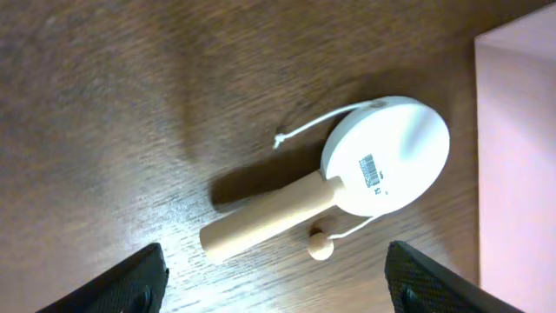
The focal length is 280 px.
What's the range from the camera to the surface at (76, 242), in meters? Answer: 0.124
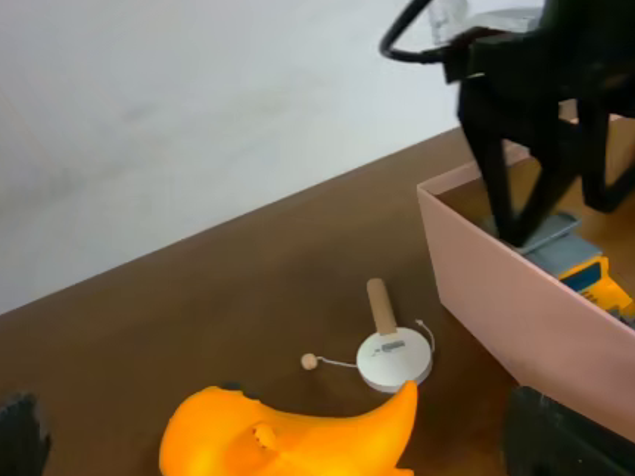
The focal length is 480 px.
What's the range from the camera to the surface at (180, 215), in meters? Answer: 0.609
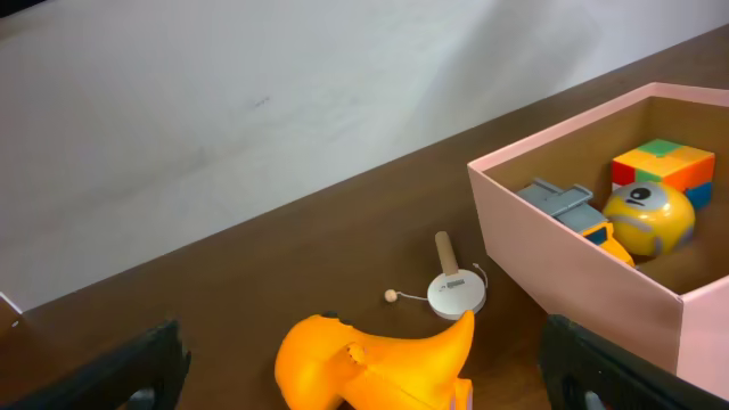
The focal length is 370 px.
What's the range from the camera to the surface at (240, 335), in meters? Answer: 0.388
